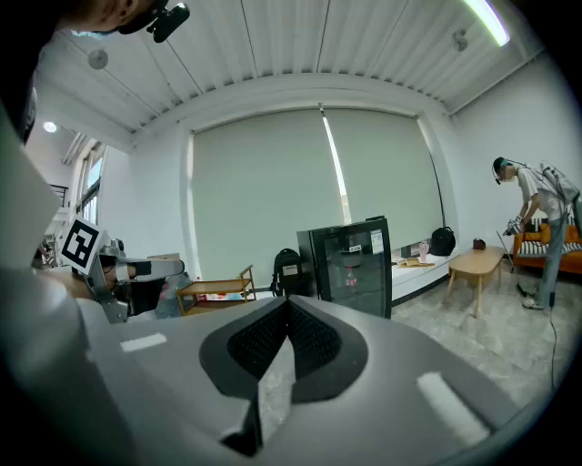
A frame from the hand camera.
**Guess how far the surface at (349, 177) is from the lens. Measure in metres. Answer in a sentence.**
It's roughly 1.52 m from the lens.

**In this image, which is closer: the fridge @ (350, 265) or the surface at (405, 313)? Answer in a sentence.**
The fridge @ (350, 265) is nearer.

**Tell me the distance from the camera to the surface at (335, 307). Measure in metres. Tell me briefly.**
0.08 m from the camera.

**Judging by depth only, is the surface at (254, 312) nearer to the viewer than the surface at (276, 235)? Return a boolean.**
True

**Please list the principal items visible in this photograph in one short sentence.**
A gripper, a dark glass-fronted cabinet, a backpack, a wooden cart, a wooden table, an orange sofa, window blinds and people are visible.

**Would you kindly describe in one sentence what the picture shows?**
The picture shows a wide-angle view past a gripper into a white-walled room with large closed blinds, some furniture, and a person in a cap leaning forward on the right.

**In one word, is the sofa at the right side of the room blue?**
No

